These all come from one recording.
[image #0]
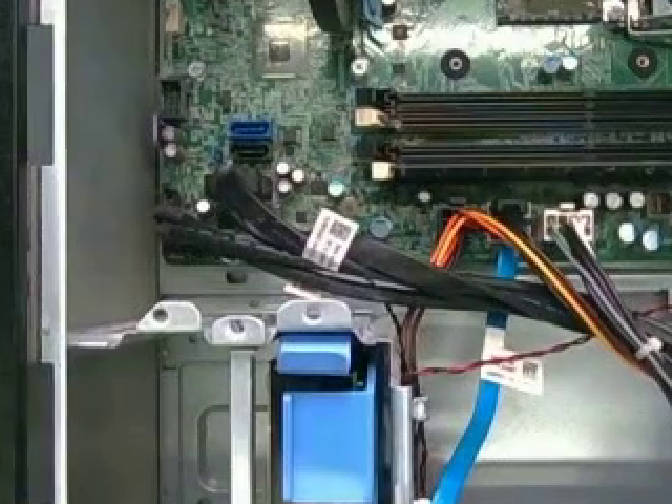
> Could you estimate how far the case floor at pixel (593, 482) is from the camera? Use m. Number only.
0.344
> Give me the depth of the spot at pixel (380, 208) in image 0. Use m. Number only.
0.335
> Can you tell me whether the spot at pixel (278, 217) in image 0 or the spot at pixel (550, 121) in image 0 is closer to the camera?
spot at pixel (278, 217) in image 0
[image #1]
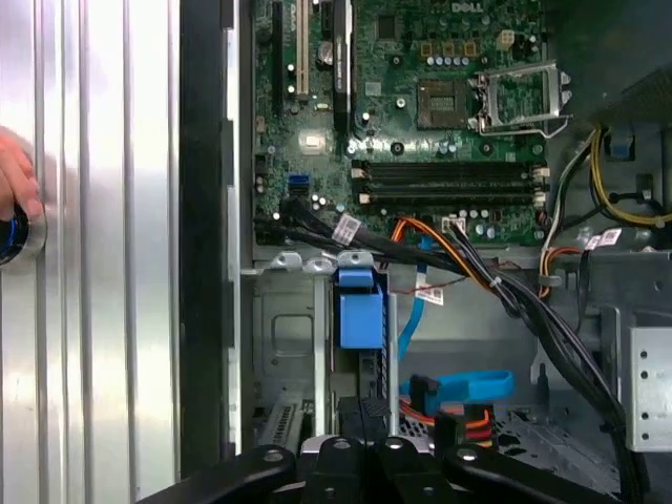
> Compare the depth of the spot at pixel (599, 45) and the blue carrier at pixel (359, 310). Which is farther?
spot at pixel (599, 45)
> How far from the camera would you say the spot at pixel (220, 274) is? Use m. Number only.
0.193
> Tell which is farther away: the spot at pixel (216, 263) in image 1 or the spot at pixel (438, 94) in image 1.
spot at pixel (438, 94) in image 1
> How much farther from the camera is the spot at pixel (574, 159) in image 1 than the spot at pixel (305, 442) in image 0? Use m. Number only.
0.146
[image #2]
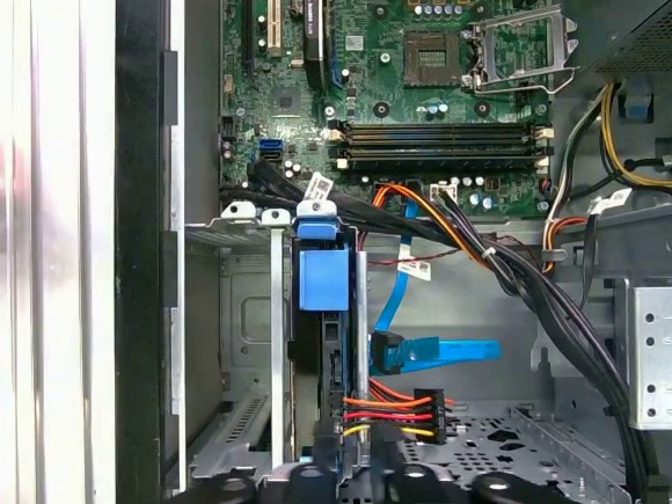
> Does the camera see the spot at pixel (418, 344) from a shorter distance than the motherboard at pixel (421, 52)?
yes
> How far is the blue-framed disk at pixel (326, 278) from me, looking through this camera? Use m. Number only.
0.200
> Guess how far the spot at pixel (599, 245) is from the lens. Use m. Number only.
0.283
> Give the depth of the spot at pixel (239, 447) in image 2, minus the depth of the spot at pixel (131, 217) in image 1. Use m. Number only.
-0.136
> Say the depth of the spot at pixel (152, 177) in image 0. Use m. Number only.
0.330
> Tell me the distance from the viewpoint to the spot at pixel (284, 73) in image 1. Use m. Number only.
0.348
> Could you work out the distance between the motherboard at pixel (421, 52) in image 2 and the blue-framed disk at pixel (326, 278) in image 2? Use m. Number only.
0.230
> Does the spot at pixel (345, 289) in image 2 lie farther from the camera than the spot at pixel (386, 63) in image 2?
no
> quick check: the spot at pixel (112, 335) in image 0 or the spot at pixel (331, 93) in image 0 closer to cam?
spot at pixel (112, 335) in image 0
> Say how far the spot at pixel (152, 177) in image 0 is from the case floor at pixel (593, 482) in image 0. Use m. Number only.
0.220
